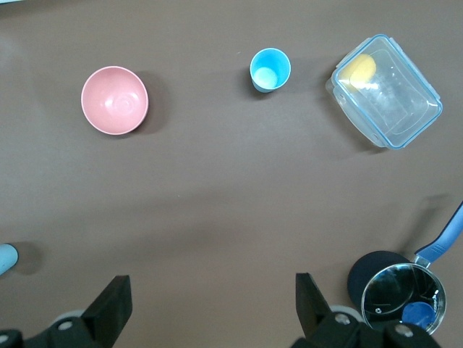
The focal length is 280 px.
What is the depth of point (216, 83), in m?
0.604
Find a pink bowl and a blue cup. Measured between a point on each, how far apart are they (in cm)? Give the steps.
Pink bowl: pixel (114, 96), depth ≈ 58.9 cm
Blue cup: pixel (270, 65), depth ≈ 58.1 cm
Offset across the image ≈ 33.4 cm
Depth offset = 58.9 − 58.1 = 0.8 cm
Total distance = √(offset across the image² + depth offset²) = √(33.4² + 0.8²) = 33.4 cm
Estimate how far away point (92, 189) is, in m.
0.624
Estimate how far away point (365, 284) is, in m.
0.571
